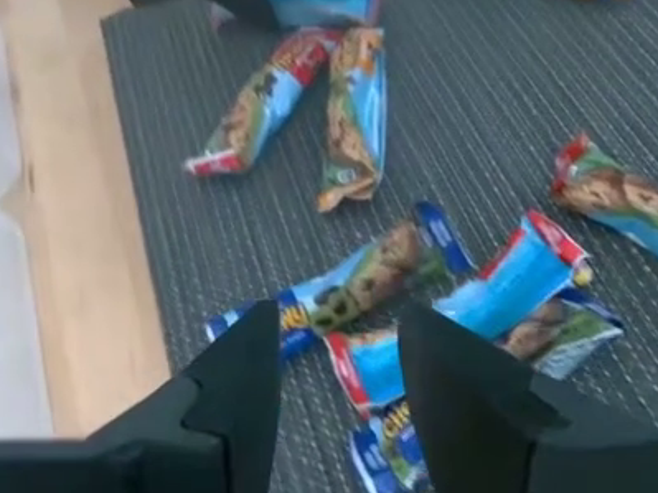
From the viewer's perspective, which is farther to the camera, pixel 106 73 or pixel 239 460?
pixel 106 73

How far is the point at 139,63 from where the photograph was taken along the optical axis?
15.17 inches

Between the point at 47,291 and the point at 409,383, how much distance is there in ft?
0.933

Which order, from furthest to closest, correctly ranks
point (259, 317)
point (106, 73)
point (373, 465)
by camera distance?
point (106, 73), point (373, 465), point (259, 317)

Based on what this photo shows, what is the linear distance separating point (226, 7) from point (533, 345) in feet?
0.888

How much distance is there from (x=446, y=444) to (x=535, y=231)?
194 mm

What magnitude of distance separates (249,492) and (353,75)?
28.6 centimetres

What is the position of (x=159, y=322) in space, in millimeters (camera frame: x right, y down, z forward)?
(-96, 42, 296)

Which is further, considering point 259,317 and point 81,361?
point 81,361

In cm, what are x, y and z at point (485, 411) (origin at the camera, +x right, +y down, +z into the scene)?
(2.1, 2.2, 7.3)

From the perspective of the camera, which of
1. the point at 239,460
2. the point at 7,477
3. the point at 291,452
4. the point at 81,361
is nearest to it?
the point at 7,477

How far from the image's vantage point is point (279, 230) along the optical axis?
308mm

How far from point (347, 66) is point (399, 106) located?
0.132ft

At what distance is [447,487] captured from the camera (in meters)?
0.087

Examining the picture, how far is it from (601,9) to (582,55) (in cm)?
3.8

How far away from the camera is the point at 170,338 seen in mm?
290

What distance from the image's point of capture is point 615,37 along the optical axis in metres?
0.325

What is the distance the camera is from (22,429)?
0.280 metres

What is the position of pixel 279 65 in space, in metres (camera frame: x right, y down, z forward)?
(-0.031, -0.113, 0.331)

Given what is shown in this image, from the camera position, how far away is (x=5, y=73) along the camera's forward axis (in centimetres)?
40.0

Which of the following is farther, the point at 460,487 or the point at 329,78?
the point at 329,78

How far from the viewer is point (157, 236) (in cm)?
32.0

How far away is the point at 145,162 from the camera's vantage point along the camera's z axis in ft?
1.133
